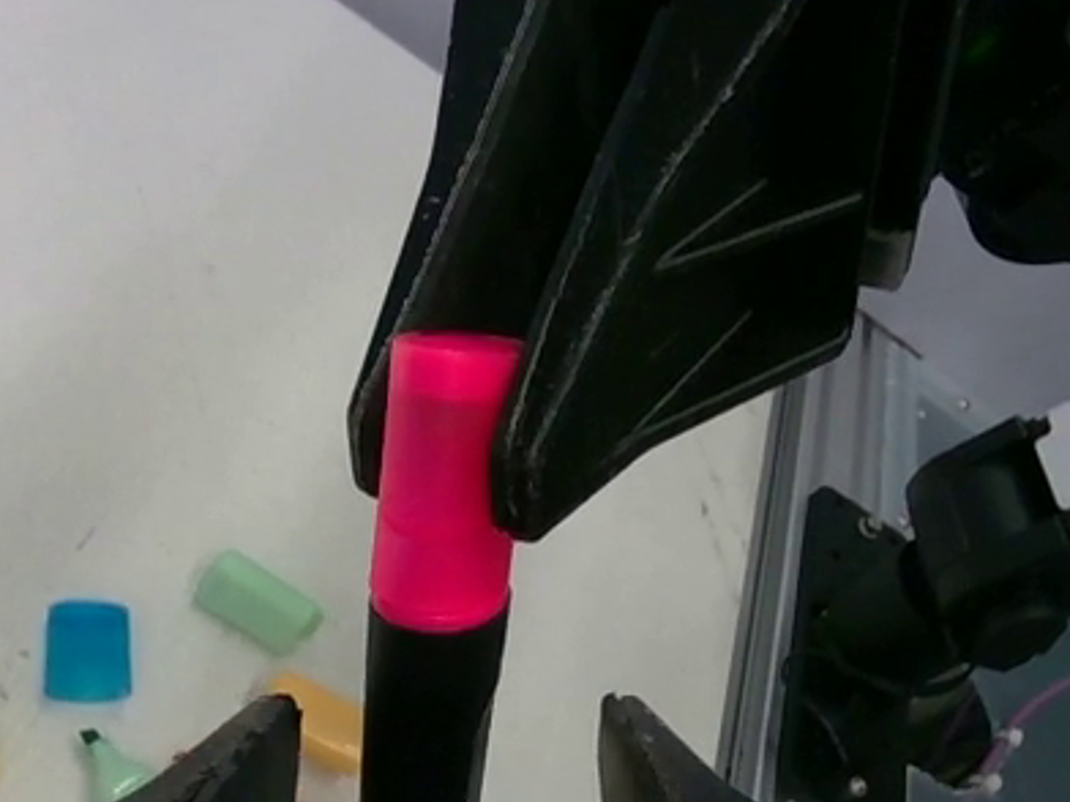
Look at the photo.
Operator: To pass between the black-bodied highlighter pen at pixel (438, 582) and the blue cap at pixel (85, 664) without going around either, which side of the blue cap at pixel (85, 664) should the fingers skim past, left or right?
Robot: Right
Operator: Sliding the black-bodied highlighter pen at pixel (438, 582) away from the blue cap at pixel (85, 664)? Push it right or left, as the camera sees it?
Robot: Right
